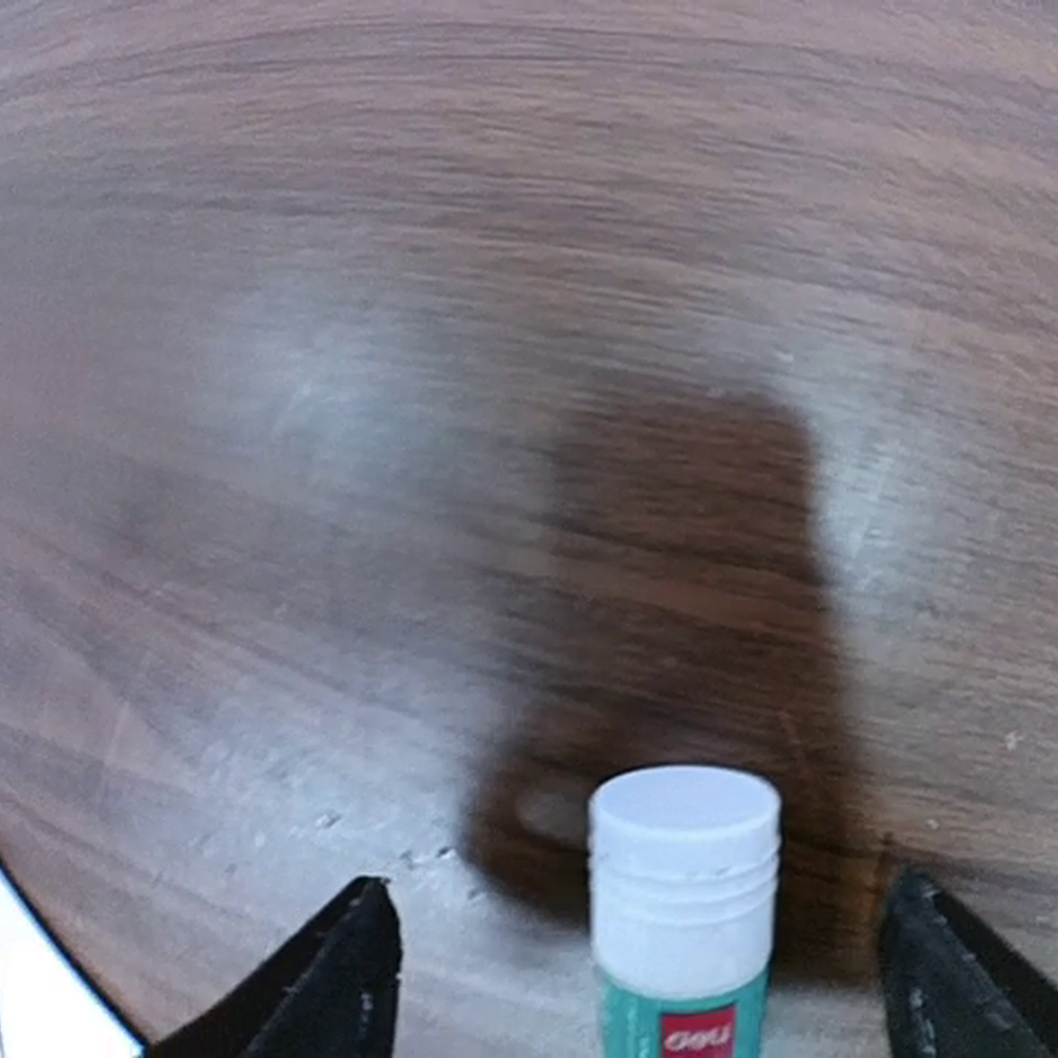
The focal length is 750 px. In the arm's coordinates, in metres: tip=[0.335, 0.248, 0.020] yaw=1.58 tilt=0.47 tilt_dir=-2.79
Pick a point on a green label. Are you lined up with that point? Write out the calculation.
Green label: at (644, 1026)
Going straight down, the gripper lands at: (639, 924)
Gap right in the image ≈ 0.002 m
Gap up in the image ≈ -0.010 m
Image right, in the arm's axes = (cos(yaw), sin(yaw)) = (cos(1.58), sin(1.58)) = (-0.009, 1.000)
Image up, in the arm's axes = (-sin(yaw), cos(yaw)) = (-1.000, -0.009)
Move = gap right * image right + gap up * image up = 0.002 * (-0.009, 1.000) + (-0.010) * (-1.000, -0.009) = (0.010, 0.002) m
Target = tip + move = (0.335, 0.248) + (0.010, 0.002) = (0.345, 0.250) m
Distance to move = sqrt(0.010^2 + 0.002^2) = 0.010 m
Lined up (within 0.02 m)? 0.010 < 0.02, so yes
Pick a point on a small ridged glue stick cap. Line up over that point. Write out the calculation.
Small ridged glue stick cap: at (673, 821)
Going straight down, the gripper lands at: (639, 924)
Gap right in the image ≈ 0.006 m
Gap up in the image ≈ 0.020 m
Image right, in the arm's axes = (cos(yaw), sin(yaw)) = (cos(1.58), sin(1.58)) = (-0.009, 1.000)
Image up, in the arm's axes = (-sin(yaw), cos(yaw)) = (-1.000, -0.009)
Move = gap right * image right + gap up * image up = 0.006 * (-0.009, 1.000) + 0.020 * (-1.000, -0.009) = (-0.020, 0.006) m
Target = tip + move = (0.335, 0.248) + (-0.020, 0.006) = (0.315, 0.254) m
Distance to move = sqrt((-0.020)^2 + 0.006^2) = 0.021 m
Lined up before moving (within 0.02 m)? 0.021 >= 0.02, so no
